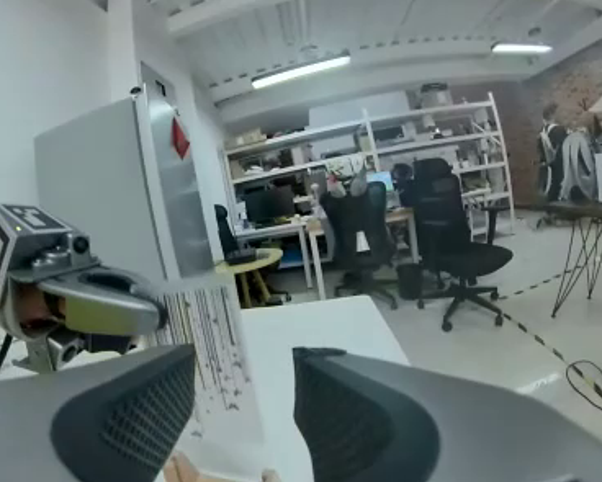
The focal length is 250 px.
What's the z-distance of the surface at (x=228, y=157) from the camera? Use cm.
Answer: It's about 325.8 cm away.
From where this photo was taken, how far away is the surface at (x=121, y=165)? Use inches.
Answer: I'd estimate 25.6 in.
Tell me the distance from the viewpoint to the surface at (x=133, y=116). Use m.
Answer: Close to 0.631 m.
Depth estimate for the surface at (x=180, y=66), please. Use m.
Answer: About 1.791 m from the camera.
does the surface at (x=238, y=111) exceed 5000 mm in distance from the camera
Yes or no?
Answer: no
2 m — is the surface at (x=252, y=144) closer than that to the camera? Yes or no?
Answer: no
